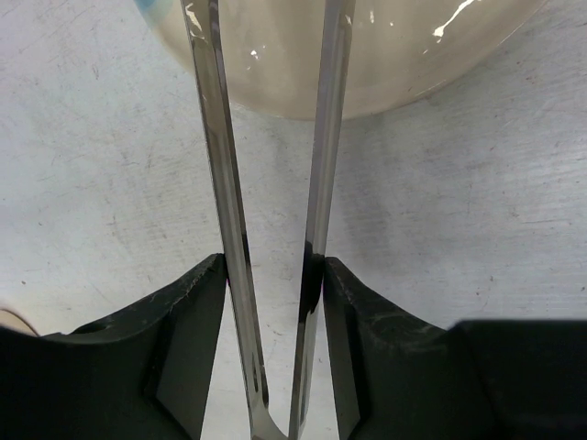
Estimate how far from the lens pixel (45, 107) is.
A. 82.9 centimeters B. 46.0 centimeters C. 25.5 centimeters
C
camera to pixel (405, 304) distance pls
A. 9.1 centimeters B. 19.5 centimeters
B
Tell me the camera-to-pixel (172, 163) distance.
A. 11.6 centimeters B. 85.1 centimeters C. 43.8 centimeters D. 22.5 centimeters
D
